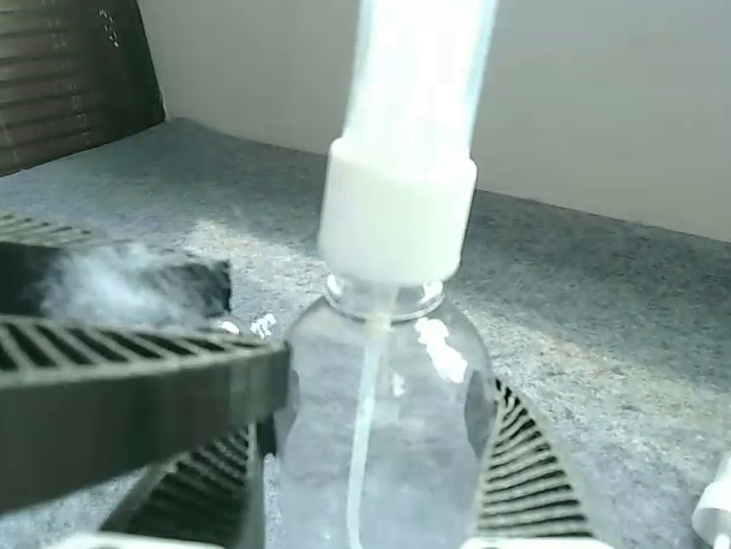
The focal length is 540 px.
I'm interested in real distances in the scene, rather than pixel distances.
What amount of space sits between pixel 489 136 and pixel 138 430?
0.453 meters

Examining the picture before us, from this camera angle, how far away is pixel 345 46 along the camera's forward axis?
515 mm

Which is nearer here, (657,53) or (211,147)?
(657,53)

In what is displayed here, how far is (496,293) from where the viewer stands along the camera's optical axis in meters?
0.363

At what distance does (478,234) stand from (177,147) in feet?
1.329

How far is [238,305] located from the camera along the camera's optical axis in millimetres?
367

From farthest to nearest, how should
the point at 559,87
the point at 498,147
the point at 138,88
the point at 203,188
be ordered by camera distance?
1. the point at 138,88
2. the point at 203,188
3. the point at 498,147
4. the point at 559,87

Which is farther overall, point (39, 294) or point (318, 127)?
point (318, 127)

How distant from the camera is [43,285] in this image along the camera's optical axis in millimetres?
102

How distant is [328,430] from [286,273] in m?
0.309

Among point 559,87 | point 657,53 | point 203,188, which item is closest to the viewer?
point 657,53

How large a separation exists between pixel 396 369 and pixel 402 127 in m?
0.039

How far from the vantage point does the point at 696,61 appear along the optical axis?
14.22 inches

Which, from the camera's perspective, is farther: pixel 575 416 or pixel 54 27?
pixel 54 27

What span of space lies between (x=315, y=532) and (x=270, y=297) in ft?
0.888

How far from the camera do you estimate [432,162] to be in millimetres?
74

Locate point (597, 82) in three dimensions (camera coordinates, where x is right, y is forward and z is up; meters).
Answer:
(0.173, 0.404, 0.144)

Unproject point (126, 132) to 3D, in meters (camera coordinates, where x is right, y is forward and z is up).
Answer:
(-0.307, 0.704, 0.182)

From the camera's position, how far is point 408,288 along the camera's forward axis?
8.6cm

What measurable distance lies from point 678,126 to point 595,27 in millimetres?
93

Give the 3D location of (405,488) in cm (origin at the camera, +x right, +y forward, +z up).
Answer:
(0.7, 9.7, -3.8)

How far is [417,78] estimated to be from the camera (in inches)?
2.73

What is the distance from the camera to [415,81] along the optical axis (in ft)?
0.227
